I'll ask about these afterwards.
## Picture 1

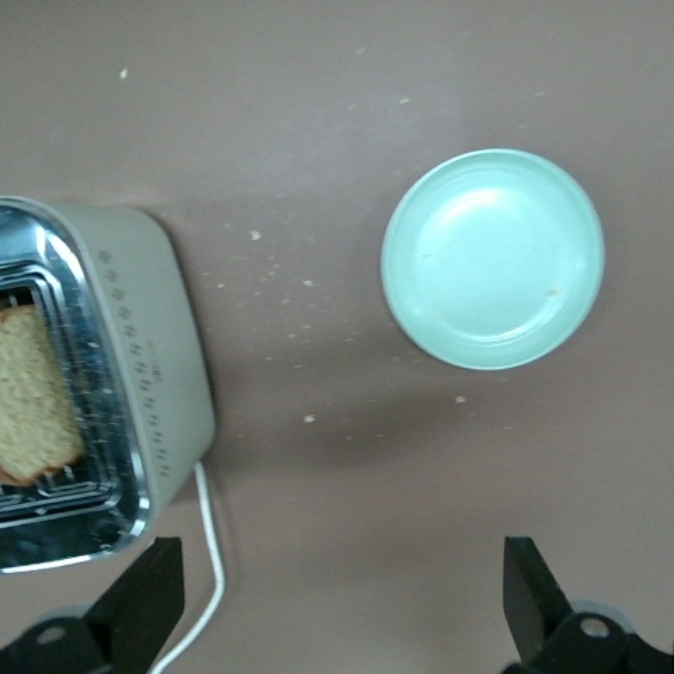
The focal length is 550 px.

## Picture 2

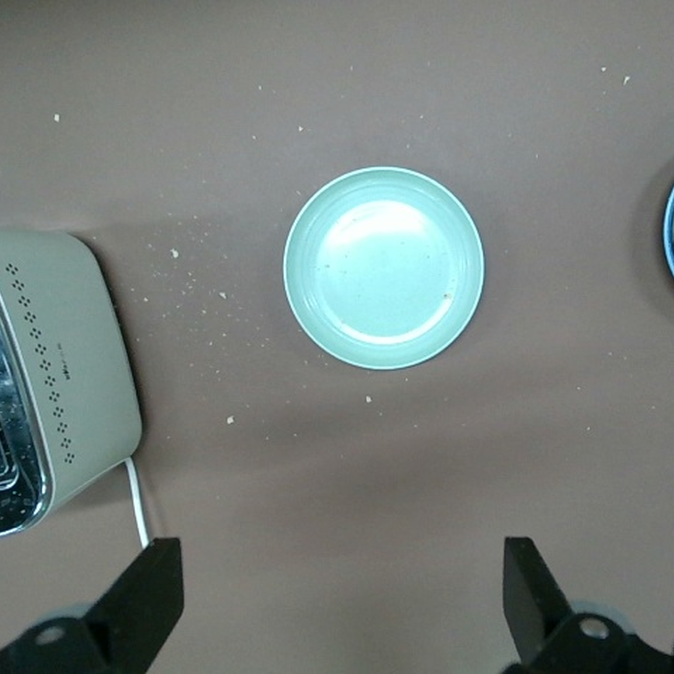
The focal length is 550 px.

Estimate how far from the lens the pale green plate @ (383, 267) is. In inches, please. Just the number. 21.8
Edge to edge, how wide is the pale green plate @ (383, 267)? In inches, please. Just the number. 7.8
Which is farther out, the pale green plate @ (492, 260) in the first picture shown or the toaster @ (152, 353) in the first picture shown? pale green plate
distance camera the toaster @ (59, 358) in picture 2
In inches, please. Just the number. 17.7
